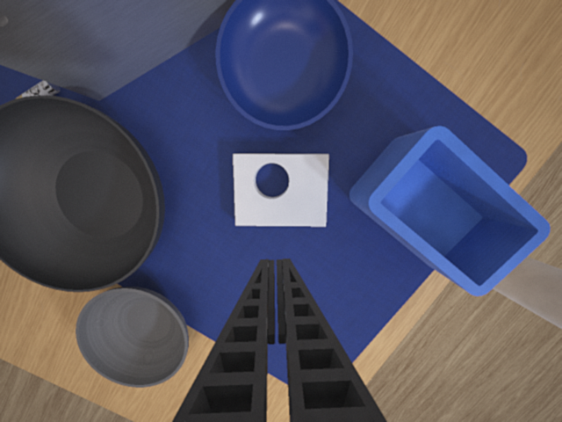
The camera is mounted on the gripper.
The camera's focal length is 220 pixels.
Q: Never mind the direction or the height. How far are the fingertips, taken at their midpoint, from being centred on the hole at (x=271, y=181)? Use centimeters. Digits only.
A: 3.0
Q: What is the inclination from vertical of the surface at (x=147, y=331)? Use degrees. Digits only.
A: 90
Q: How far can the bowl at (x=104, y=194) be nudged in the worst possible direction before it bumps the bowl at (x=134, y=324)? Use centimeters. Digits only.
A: 0.8
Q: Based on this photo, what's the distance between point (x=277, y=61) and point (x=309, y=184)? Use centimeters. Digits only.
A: 9.9
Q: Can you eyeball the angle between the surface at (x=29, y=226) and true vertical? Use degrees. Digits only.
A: 50
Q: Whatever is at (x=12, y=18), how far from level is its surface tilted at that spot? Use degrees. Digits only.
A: 90
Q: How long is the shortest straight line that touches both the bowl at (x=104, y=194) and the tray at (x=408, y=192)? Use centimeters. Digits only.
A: 14.9
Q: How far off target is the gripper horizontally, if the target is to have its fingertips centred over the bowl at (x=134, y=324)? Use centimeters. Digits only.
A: 17.1
